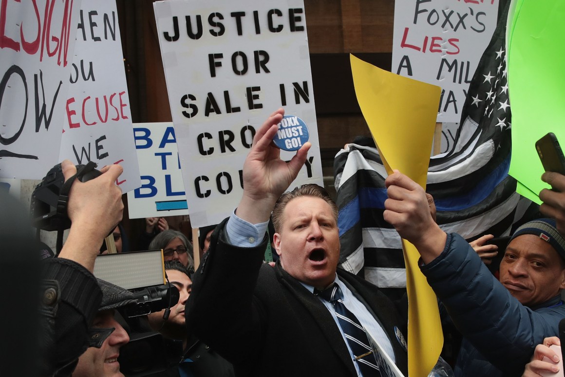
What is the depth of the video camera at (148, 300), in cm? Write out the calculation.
Edge pixels: (124, 308), (179, 293)
Physical size ~ 21.1 cm
Apparent size = sqrt((179 - 124)**2 + (308 - 293)**2) = 57 px
Focal length ~ 570 px
Distance from the camera = focal length * physical size / apparent size = 570 * 21.1 / 57 = 211.0 cm
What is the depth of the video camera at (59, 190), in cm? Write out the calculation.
Edge pixels: (90, 161), (49, 231)
Physical size ~ 21.2 cm
Apparent size = sqrt((90 - 49)**2 + (231 - 161)**2) = 81 px
Distance from the camera = focal length * physical size / apparent size = 570 * 21.2 / 81 = 149.2 cm
